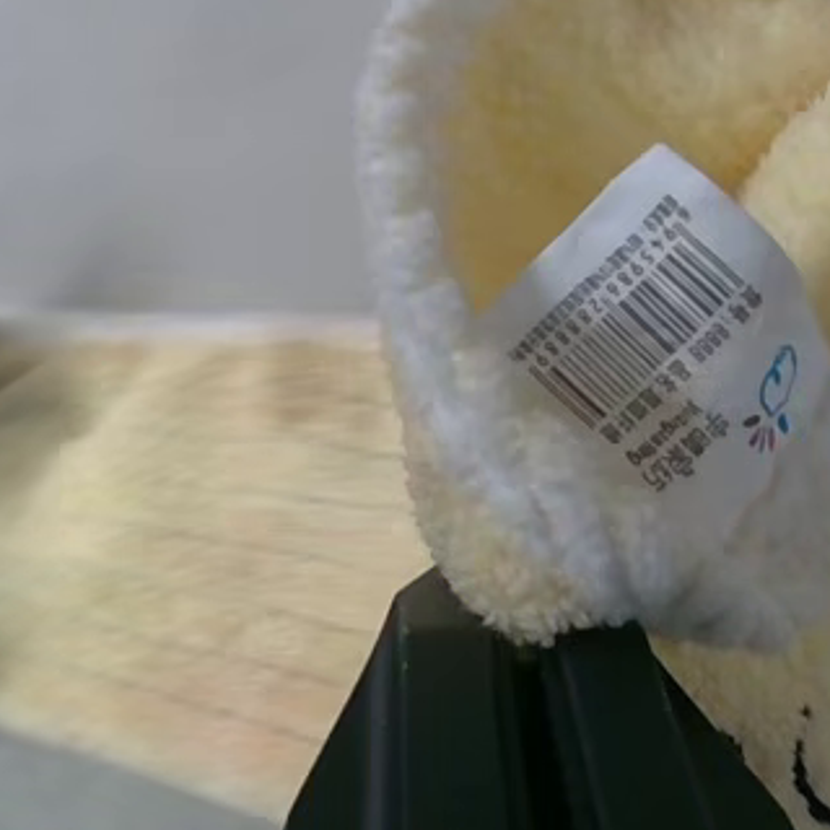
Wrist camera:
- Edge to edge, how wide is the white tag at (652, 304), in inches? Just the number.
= 1.1
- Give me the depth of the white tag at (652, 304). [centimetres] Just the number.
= 8.8
